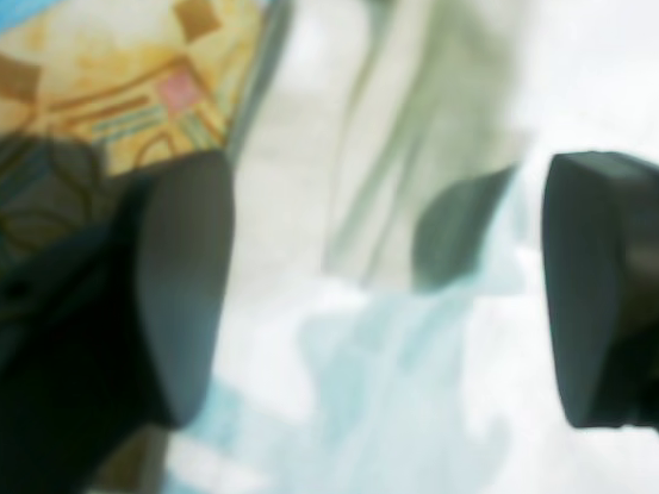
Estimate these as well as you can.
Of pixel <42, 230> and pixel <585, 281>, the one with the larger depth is pixel <42, 230>.
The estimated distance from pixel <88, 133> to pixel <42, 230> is 2.0 cm.
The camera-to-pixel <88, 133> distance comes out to 12.8 cm.
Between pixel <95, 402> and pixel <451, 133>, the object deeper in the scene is pixel <451, 133>.
